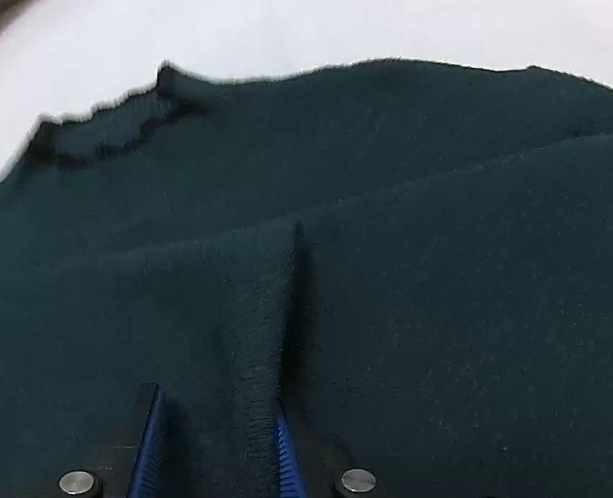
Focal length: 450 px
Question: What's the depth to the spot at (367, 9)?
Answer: 22.0 cm

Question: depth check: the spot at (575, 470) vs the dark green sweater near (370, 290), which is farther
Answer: The dark green sweater near (370, 290)

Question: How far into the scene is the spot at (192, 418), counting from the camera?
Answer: 12.1 cm

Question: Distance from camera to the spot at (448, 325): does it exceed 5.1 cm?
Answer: Yes

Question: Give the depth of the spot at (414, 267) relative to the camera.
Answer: 13.2 cm

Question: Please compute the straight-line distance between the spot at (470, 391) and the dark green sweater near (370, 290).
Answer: 4.2 cm

